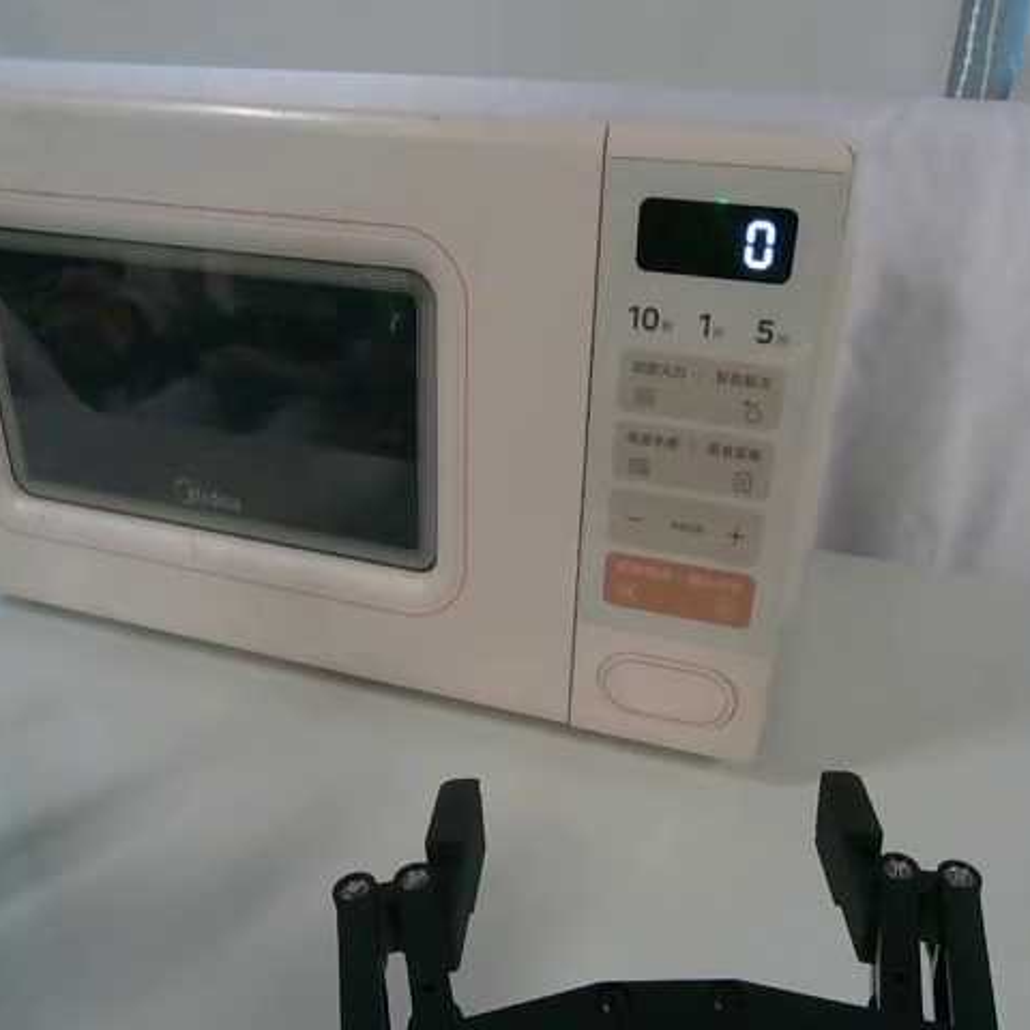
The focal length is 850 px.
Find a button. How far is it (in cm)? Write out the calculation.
Pixel: (666, 692)
Endpoints: (597, 675), (733, 706)
Size in pixels = √((733 − 597)² + (706 − 675)²) = 139 px
Actual size ≈ 5.8 cm
Depth = focal length × actual size ÷ size in pixels = 850 × 5.8 ÷ 139 = 35.5 cm
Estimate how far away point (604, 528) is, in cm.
33.2
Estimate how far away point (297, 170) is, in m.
0.31
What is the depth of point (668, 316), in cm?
29.6
